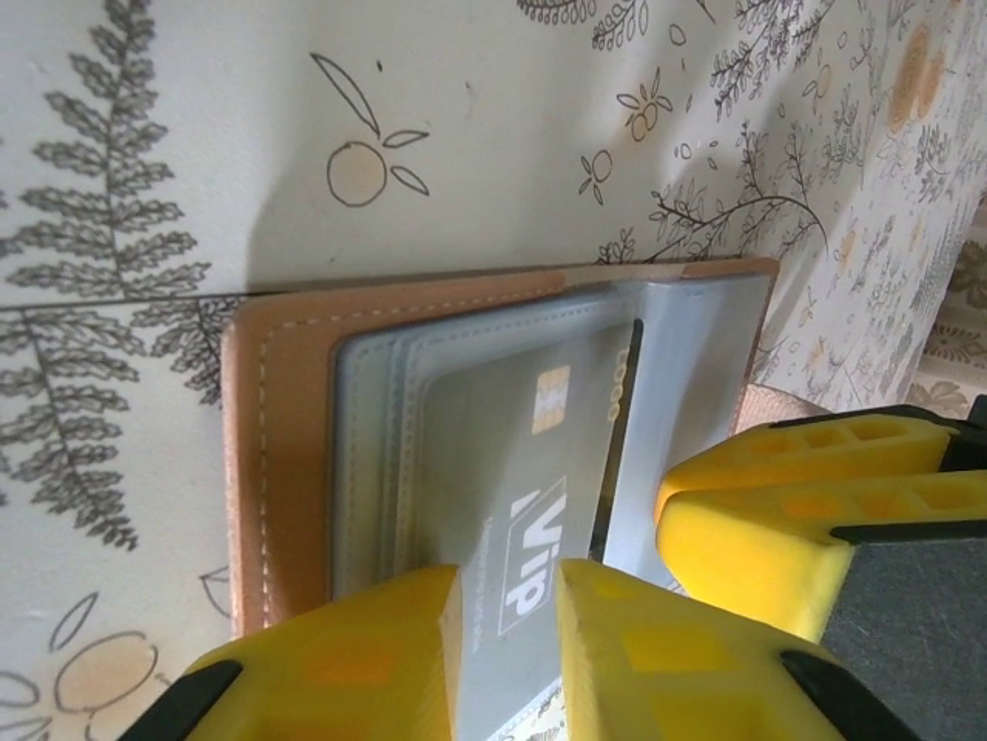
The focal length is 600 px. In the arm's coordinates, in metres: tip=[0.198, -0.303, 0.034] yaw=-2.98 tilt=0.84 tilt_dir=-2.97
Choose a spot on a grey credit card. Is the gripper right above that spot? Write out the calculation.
Grey credit card: at (525, 448)
Spot straight below the gripper: (468, 563)
Error right in the picture ≈ 0.015 m
Error up in the picture ≈ 0.016 m
Picture right, in the arm's axes = (cos(yaw), sin(yaw)) = (cos(-2.98), sin(-2.98)) = (-0.987, -0.161)
Picture up, in the arm's axes = (-sin(yaw), cos(yaw)) = (0.161, -0.987)
Move = error right · picture right + error up · picture up = 0.015 · (-0.987, -0.161) + 0.016 · (0.161, -0.987) = (-0.012, -0.018) m
Target = tip + move = (0.198, -0.303) + (-0.012, -0.018) = (0.186, -0.321) m
Distance to move = √((-0.012)² + (-0.018)²) = 0.022 m
Lined up (within 0.02 m)? 0.022 ≥ 0.02, so no
